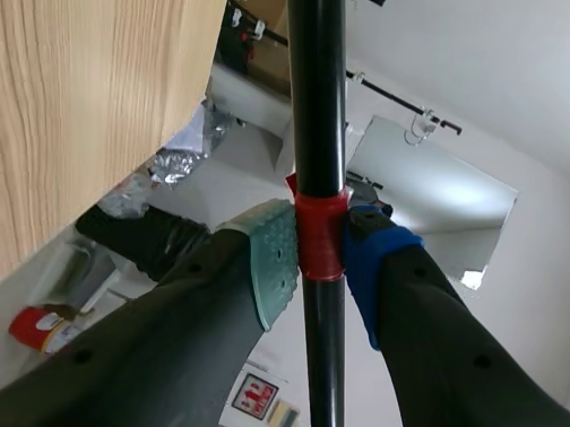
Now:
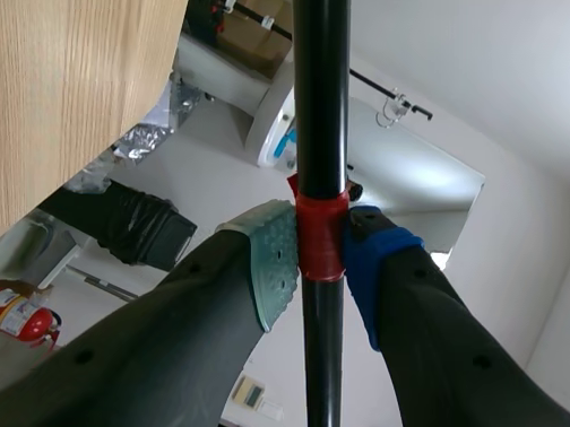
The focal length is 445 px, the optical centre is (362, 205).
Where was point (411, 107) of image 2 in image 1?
[439, 122]
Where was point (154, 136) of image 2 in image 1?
[189, 161]
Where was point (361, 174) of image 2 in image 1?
[391, 194]
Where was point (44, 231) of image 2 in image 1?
[87, 256]
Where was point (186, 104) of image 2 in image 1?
[218, 129]
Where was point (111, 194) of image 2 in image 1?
[148, 218]
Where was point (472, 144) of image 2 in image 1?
[502, 158]
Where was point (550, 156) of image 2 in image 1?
out of view
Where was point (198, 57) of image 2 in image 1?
[230, 83]
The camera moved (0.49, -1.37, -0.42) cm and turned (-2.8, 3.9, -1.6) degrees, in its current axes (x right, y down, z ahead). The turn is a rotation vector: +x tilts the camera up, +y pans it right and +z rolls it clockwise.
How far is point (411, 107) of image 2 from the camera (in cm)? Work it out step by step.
In image 1: (439, 122)
Lens distortion: small
With the camera's turn undone = (439, 122) rotated by (2.8, -3.9, 1.6) degrees = (411, 102)
Shift in y = 102 − 107 = -5 px, too small to triangulate
Depth ≈ 165.9 cm
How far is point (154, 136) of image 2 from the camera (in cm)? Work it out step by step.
In image 1: (189, 161)
Lens distortion: small
With the camera's turn undone = (189, 161) rotated by (2.8, -3.9, 1.6) degrees = (154, 132)
Shift in y = 132 − 136 = -4 px, too small to triangulate
Depth ≈ 176.2 cm
